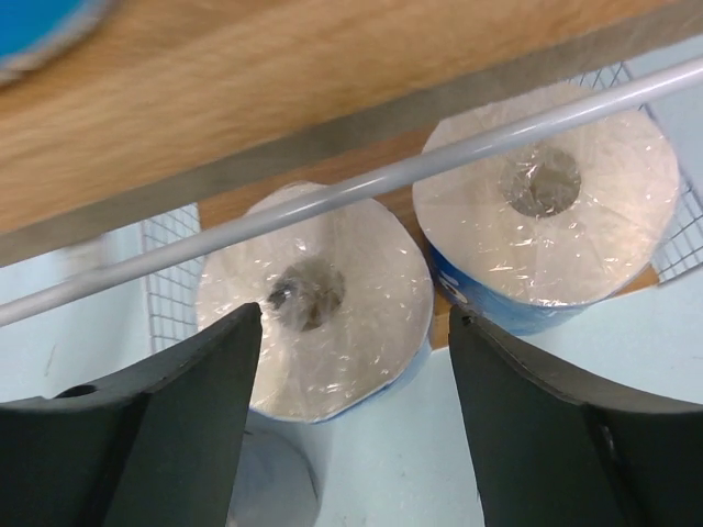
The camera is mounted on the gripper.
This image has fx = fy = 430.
1. From where the camera is, is the spot at column 270, row 318 the more distant one compared to the spot at column 383, row 474? Return a boolean.
False
2. Does the spot at column 143, row 494 appear closer to the camera than the spot at column 65, row 351 in this picture? Return a boolean.
True
3. Need depth of the spot at column 356, row 289 from the camera. I need it in centimetres. Reply in plain English.
Maybe 19.2 cm.
4. Is the camera more than 30 cm away from the spot at column 234, row 361? Return a boolean.
False
5. At what distance from the camera does the spot at column 556, row 390 appear? I need it in centimetres. Reply in plain English.
Its depth is about 7.7 cm.
